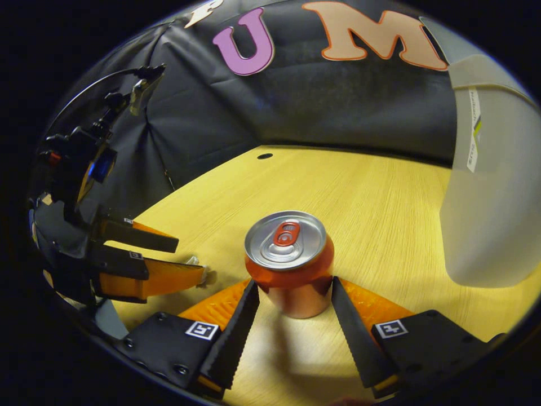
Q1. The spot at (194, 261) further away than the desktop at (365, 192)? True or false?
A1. False.

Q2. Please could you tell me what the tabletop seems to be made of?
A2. The tabletop seems to be made of light-coloured wood.

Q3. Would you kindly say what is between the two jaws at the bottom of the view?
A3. A red drink can.

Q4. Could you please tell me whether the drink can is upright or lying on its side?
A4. The can is standing upright.

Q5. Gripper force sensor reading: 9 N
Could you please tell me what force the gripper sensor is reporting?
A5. The gripper force sensor is reporting 9 N.

